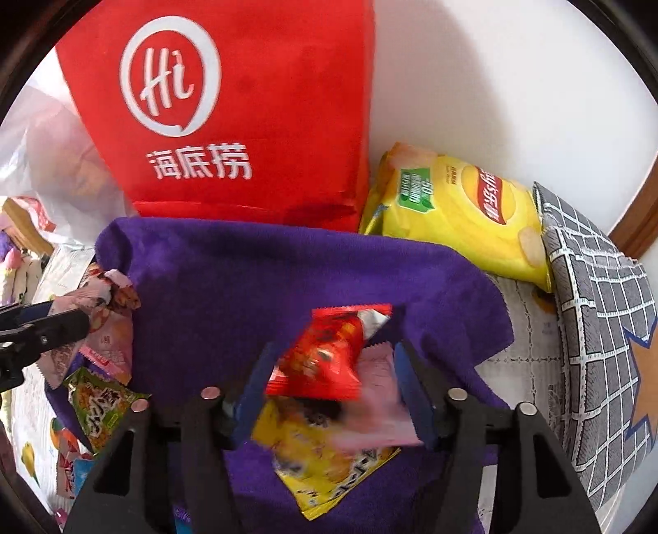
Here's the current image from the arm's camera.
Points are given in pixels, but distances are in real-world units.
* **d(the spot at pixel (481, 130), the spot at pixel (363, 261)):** 7.4 in
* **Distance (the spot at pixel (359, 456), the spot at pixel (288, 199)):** 5.9 in
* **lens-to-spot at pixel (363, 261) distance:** 6.9 in
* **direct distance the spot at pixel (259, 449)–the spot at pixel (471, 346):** 5.8 in
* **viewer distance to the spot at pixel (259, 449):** 5.0 in
